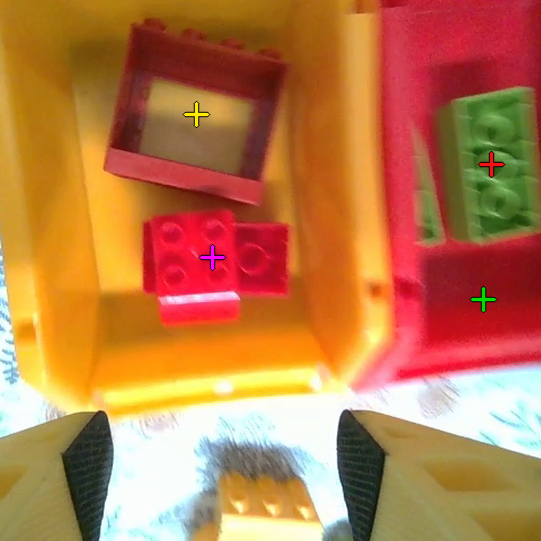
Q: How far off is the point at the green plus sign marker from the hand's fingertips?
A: 18.8 cm.
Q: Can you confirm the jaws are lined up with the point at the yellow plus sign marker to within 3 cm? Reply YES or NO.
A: NO.
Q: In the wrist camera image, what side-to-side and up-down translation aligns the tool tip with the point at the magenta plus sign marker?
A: Left by 0.3 cm; up by 0.2 cm.
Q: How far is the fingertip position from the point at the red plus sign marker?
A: 18.0 cm.
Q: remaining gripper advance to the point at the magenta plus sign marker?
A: 8.7 cm.
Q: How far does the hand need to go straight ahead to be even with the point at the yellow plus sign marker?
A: 14.6 cm.
